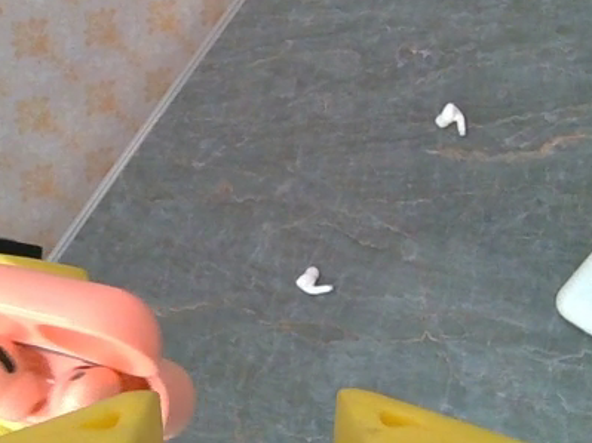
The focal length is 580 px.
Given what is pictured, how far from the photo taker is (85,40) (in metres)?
0.719

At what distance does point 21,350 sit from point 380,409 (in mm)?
98

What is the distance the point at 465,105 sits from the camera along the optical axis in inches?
20.98

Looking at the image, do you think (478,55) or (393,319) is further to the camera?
(478,55)

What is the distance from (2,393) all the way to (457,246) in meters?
0.396

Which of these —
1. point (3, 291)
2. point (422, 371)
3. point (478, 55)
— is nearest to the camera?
point (3, 291)

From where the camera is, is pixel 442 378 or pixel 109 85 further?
pixel 109 85

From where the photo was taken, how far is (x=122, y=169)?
726mm

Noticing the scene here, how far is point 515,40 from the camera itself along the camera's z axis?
1.768 ft

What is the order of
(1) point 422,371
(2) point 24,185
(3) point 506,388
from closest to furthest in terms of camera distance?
(3) point 506,388, (1) point 422,371, (2) point 24,185

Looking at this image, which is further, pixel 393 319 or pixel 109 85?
pixel 109 85

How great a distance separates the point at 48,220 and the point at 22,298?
706mm

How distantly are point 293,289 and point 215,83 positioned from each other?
0.314 m

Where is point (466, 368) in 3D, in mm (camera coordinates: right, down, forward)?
(122, 106, 434)

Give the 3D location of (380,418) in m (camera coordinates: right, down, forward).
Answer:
(0.011, 0.027, 0.082)

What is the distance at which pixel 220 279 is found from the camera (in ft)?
1.883

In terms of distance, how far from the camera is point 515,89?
1.695 feet

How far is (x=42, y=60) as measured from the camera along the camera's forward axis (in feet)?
2.256

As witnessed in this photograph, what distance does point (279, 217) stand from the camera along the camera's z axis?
574 mm

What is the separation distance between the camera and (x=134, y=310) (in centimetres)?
12.5

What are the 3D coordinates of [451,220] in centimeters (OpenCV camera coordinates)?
(12.7, -0.2, 49.0)

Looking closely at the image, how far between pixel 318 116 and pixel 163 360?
49.4 centimetres

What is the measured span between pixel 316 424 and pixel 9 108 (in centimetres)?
52.1
